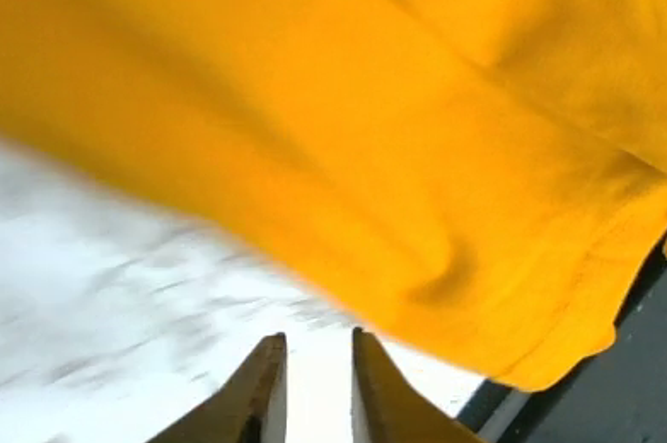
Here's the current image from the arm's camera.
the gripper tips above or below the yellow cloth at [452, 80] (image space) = below
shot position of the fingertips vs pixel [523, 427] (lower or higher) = higher
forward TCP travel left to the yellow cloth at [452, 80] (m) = 0.056
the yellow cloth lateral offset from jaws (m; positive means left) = -0.033
